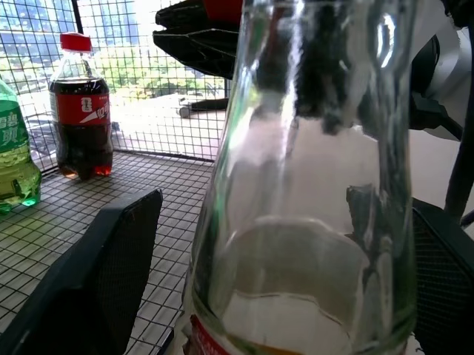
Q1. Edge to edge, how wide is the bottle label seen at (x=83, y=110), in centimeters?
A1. It's about 3.3 centimeters across.

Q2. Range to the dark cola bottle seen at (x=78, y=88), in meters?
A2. 0.317 meters, roughly.

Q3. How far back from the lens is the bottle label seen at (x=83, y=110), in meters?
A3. 0.323 meters, roughly.

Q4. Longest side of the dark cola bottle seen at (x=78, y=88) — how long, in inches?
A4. close to 6.5 inches

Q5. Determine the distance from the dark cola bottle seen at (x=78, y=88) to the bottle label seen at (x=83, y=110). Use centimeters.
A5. That's roughly 2.4 centimeters.

